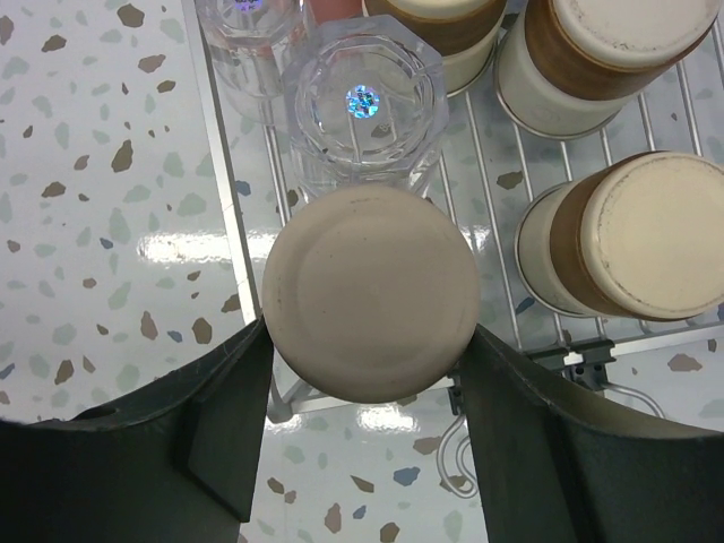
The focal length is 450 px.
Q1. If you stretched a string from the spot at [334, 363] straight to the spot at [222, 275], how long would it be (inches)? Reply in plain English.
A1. Measured in 3D, the distance from the spot at [334, 363] to the spot at [222, 275] is 8.6 inches.

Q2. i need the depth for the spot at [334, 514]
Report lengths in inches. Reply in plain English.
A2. Seen from the camera, the spot at [334, 514] lies at a depth of 12.1 inches.

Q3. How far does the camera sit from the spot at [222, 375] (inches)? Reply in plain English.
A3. The z-distance from the camera to the spot at [222, 375] is 3.9 inches.

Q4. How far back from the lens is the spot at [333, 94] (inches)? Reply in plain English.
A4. From where the picture was taken, the spot at [333, 94] is about 6.8 inches away.

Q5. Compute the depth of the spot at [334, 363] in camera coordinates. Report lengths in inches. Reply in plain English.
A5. The spot at [334, 363] appears at a camera distance of 4.7 inches.

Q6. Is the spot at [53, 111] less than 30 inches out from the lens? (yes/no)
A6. yes

